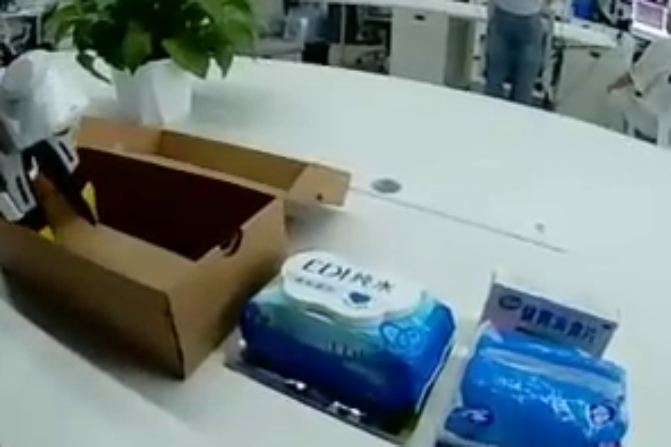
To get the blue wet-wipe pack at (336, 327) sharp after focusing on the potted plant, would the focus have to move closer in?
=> yes
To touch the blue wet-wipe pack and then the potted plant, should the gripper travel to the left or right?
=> left
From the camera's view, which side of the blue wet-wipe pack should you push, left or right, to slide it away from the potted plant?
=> left
